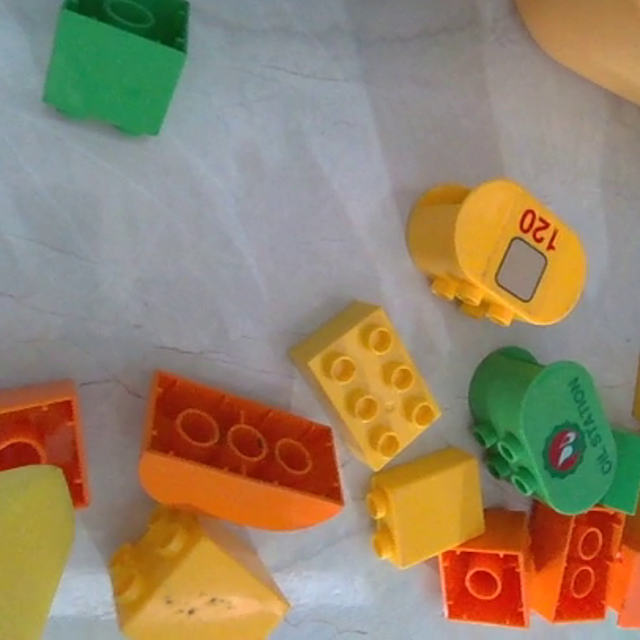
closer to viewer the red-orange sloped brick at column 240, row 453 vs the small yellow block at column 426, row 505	red-orange sloped brick
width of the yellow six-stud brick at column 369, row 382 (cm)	3.2
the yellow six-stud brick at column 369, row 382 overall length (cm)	5.0
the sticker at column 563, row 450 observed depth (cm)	23.1
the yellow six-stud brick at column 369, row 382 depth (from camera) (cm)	20.7
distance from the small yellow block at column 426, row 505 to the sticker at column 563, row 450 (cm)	5.5
